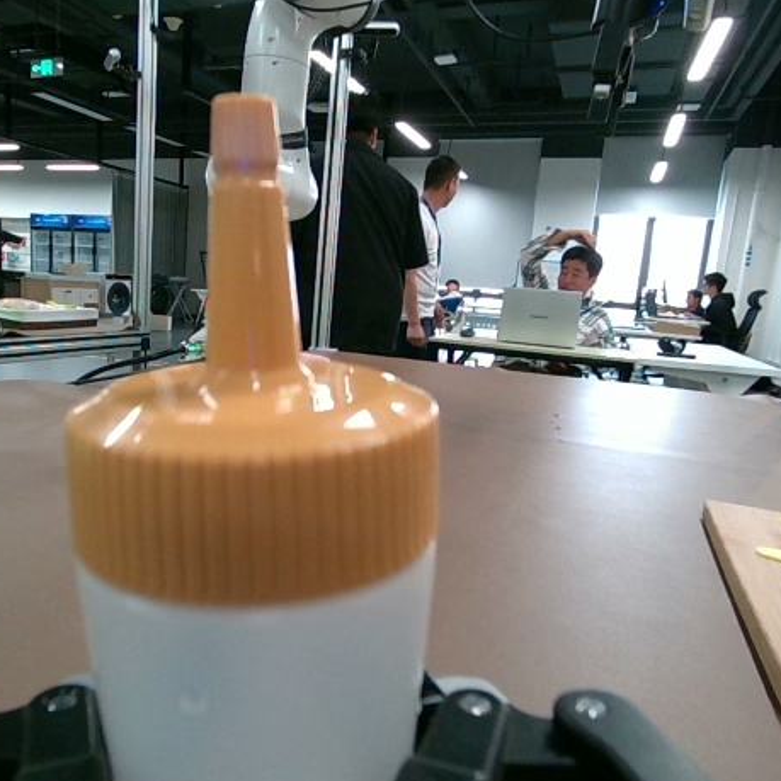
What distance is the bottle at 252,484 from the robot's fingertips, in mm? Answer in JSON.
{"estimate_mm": 102}
